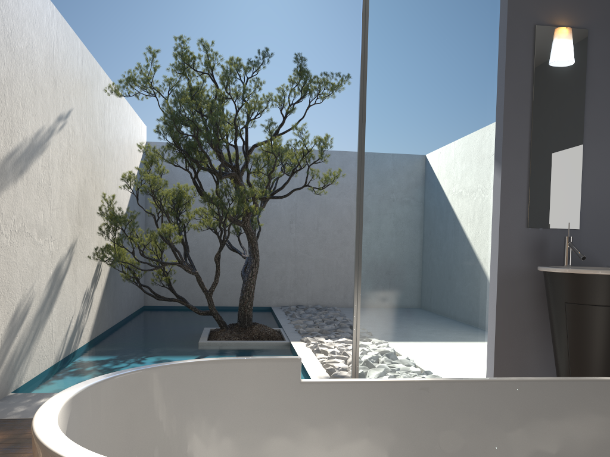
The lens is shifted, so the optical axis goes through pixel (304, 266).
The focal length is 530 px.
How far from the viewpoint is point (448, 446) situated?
167 centimetres

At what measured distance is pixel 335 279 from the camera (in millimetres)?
9294

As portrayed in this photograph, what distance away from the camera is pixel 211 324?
23.9 feet

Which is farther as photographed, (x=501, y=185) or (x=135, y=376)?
(x=501, y=185)

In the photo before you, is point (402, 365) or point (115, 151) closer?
point (402, 365)

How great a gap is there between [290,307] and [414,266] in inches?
215

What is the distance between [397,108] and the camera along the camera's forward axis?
10.9 feet

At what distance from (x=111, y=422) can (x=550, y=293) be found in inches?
99.4

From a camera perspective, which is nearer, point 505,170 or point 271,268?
point 505,170

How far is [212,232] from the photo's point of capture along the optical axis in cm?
899

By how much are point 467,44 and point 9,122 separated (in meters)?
3.07

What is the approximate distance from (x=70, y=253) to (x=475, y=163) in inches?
143

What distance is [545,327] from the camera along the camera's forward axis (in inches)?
134

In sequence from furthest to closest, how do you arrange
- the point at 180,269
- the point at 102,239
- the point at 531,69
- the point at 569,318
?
the point at 180,269
the point at 102,239
the point at 531,69
the point at 569,318

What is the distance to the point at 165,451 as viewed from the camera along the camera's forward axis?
4.82ft

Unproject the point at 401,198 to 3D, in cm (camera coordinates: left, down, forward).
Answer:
(-62, -44, 336)

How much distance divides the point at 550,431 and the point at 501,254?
1795 mm

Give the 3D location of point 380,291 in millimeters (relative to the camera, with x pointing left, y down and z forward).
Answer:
(-486, 161, 3369)

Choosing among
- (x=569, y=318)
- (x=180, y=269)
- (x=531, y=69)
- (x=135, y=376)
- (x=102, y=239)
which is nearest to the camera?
(x=135, y=376)

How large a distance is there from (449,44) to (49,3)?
10.4 feet

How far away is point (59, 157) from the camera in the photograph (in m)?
4.54

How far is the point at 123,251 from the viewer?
5927 millimetres

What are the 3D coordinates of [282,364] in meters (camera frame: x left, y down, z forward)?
(0.07, 0.30, 1.61)
